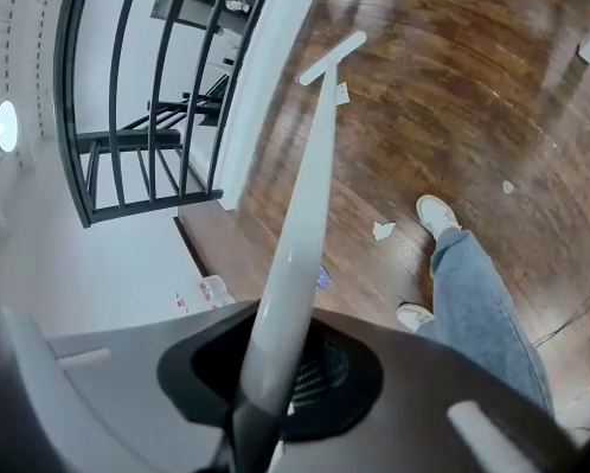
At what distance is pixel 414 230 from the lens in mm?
598

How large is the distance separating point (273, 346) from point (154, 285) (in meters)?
2.43

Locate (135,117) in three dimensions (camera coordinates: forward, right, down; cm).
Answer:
(278.3, -389.1, -281.8)

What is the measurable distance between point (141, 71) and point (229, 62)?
2.27 m

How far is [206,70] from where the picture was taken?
10.394ft

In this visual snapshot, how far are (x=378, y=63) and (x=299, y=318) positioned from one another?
2.694ft

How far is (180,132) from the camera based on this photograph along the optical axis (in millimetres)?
1498

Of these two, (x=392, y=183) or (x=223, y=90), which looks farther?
(x=223, y=90)

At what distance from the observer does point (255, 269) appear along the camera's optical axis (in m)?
1.35

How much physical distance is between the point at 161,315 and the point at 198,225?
1.12 m

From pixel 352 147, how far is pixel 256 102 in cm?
58.7

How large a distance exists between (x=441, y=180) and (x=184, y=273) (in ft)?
8.24

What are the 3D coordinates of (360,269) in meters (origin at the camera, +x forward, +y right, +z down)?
(0.787, 0.295, 0.152)

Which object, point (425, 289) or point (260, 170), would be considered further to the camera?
point (260, 170)

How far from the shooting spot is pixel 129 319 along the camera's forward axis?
142.1 centimetres

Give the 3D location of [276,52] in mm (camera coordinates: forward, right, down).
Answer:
(613, -71, -906)

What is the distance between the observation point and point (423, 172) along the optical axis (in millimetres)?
517

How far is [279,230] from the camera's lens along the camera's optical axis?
105.6 centimetres

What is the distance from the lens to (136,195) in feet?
8.01

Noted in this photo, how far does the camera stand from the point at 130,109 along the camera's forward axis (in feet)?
8.35

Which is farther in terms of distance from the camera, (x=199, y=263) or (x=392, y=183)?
(x=199, y=263)

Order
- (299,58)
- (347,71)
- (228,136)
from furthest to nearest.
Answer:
1. (228,136)
2. (299,58)
3. (347,71)

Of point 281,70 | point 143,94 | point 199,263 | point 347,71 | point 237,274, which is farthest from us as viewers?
point 143,94
